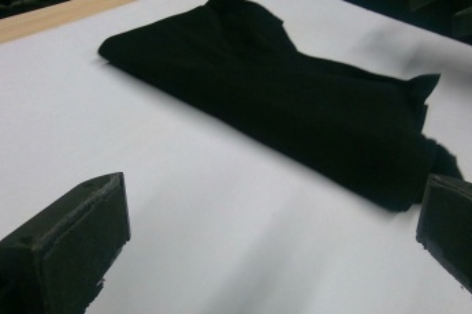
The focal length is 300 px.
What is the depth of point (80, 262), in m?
0.066
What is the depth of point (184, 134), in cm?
25.5
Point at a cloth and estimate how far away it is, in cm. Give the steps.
Position in the image: (285, 103)
Edge pixels: (172, 16), (457, 166)
Span in pixels = sqrt((457 - 172)^2 + (166 - 16)^2) = 322 px
Real span ≈ 33.4 cm
Distance = focal length * real span / span in pixels = 300 * 33.4 / 322 = 31.1 cm
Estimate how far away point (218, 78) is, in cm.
30.1
